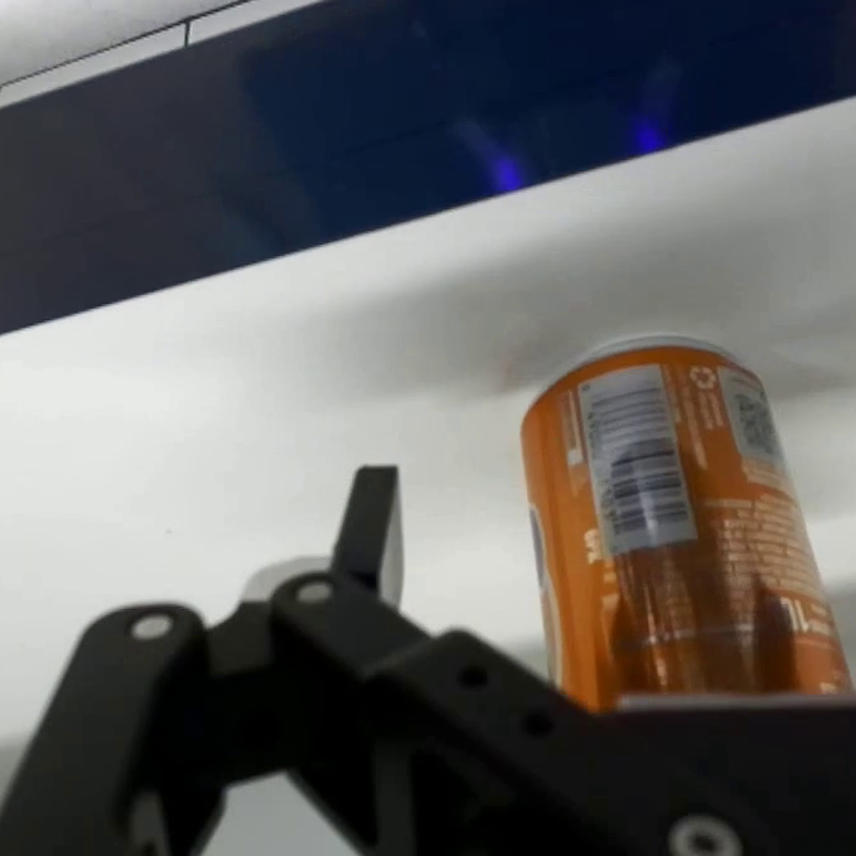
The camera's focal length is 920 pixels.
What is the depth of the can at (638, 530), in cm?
18.6
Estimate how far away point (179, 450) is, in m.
0.216
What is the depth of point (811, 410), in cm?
22.8
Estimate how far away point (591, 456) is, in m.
0.188
